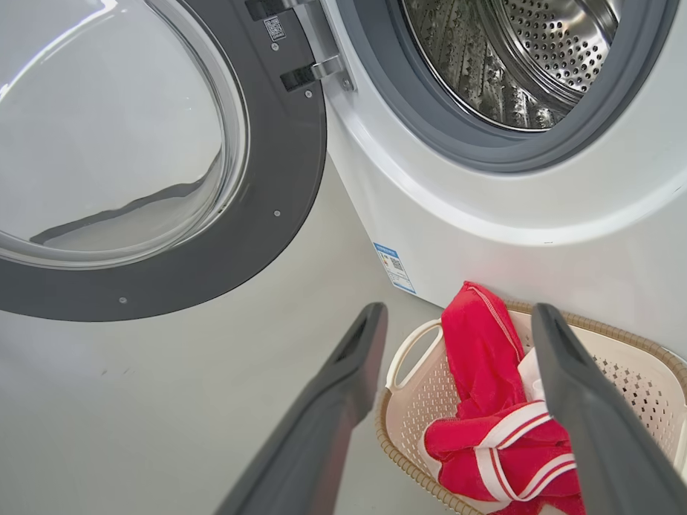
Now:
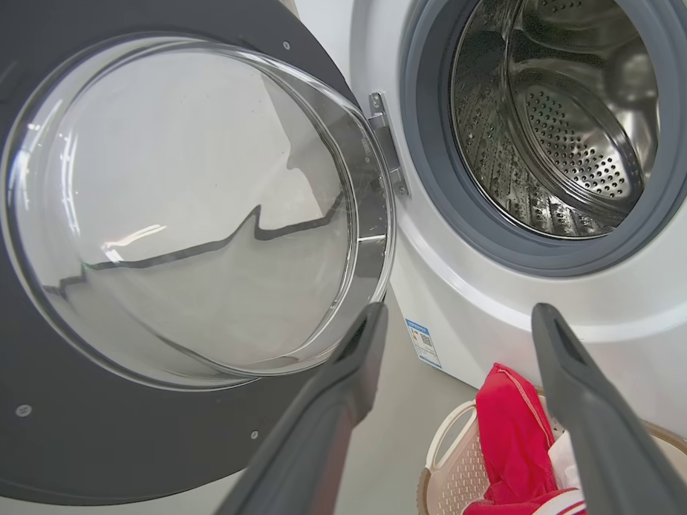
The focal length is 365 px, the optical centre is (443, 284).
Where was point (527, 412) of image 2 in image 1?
[496, 329]
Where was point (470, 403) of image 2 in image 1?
[435, 322]
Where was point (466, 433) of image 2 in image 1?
[431, 352]
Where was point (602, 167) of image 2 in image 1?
[587, 58]
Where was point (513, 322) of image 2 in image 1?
[479, 232]
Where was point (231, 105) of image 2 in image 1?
out of view
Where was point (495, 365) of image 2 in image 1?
[465, 283]
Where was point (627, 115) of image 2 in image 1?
out of view
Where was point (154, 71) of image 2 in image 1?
out of view
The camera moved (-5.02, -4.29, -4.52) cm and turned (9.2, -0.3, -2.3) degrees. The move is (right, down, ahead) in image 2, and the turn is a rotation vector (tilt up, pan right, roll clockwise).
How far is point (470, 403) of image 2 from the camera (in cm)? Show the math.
Match in image 1: (435, 322)
Lens distortion: small
Corrected for the turn = (435, 322) rotated by (-9.2, 0.3, 2.3) degrees = (434, 382)
Shift in x = 434 - 470 = -36 px
Pixels from centre = 434 - 443 = -9 px
Depth = (focal length · move right - pixels from centre · move ahead) / shift = (365 · (-5.02) - (-9) · (-4.52)) / (-36) = (-1832.3 - 40.68) / (-36) = -1872.98 / (-36) = 52.0 cm
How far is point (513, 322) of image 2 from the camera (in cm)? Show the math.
Match in image 1: (479, 232)
Lens distortion: small
Corrected for the turn = (479, 232) rotated by (-9.2, 0.3, 2.3) degrees = (481, 292)
Shift in x = 481 - 513 = -32 px
Pixels from centre = 481 - 443 = 38 px
Depth = (focal length · move right - pixels from centre · move ahead) / shift = (365 · (-5.02) - 38 · (-4.52)) / (-32) = (-1832.3 - (-171.76)) / (-32) = -1660.54 / (-32) = 51.9 cm
